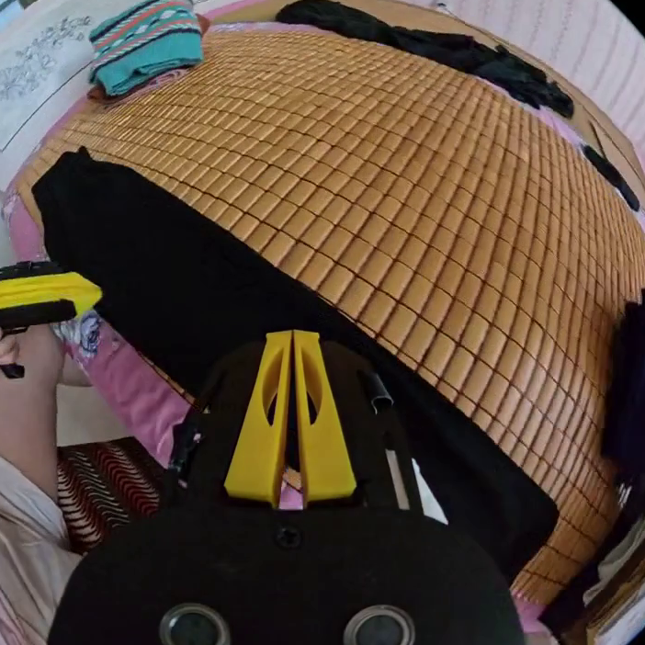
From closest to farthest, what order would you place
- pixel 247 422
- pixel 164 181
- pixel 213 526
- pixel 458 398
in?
pixel 213 526 → pixel 247 422 → pixel 458 398 → pixel 164 181

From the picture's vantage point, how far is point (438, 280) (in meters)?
0.236

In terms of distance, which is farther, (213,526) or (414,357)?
(414,357)

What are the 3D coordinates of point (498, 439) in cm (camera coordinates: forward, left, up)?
(19.2, -16.5, -10.4)

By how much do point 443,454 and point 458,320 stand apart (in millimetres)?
120

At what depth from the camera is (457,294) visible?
0.232 meters

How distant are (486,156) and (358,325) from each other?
1.066 ft

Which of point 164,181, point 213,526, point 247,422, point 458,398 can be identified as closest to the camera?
point 213,526

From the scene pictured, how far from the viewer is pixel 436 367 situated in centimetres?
21.3

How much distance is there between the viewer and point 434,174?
277 mm

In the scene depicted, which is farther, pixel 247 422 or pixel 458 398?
pixel 458 398

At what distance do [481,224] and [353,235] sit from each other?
0.513ft

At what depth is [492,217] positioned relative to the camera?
259 millimetres

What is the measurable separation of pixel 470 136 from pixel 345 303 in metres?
0.346

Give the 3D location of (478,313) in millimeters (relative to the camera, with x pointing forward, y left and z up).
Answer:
(227, -152, 10)

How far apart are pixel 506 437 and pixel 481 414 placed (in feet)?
0.125

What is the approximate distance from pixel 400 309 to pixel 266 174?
0.719 ft

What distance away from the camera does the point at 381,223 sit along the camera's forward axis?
0.254 m

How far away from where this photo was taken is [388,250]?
9.65 inches

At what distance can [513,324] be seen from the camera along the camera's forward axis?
0.728 feet

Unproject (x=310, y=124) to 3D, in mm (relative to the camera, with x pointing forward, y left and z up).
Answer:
(303, 9, 280)

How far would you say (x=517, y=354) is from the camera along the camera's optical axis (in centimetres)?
21.3

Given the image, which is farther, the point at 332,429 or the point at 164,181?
the point at 164,181
